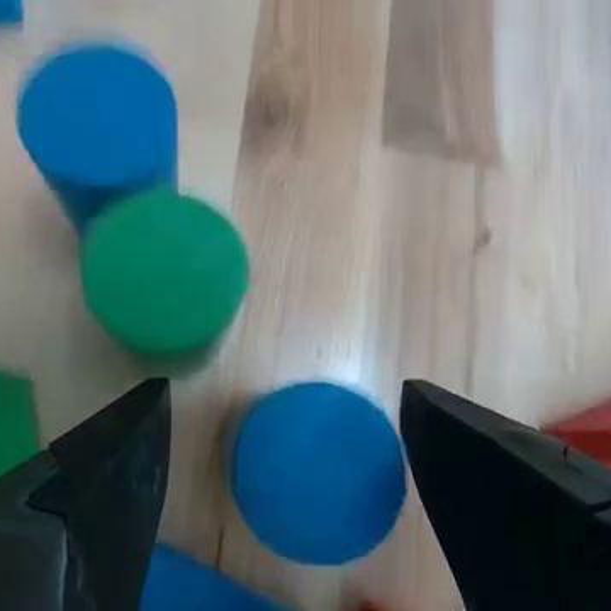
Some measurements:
If the wrist rolled 180 degrees so the camera is upside down, would the upright blue cylinder near [321, 472] show up to the right or left of the green cylinder near [167, 274]?
Left

Pushing the green cylinder near [167, 274] leftward: does that bring it nearer the image centre?
No

In pixel coordinates where y counts downward from the top row, which of the green cylinder near [167, 274] or the upright blue cylinder near [321, 472] has the larger y value?
The upright blue cylinder

